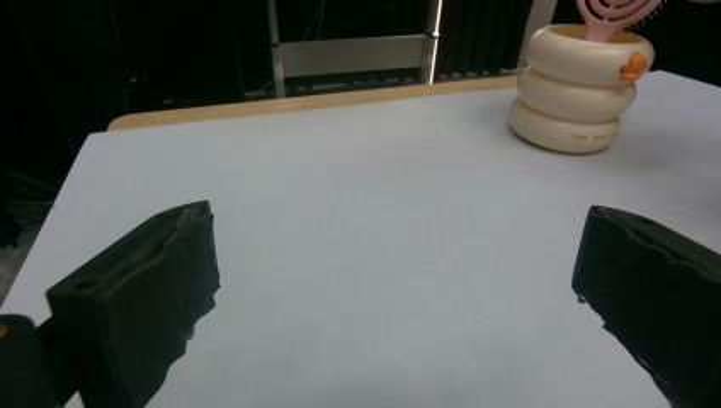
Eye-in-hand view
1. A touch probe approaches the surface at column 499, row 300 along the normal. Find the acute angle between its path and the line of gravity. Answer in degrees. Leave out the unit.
0
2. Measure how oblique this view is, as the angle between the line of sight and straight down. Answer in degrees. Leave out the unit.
54
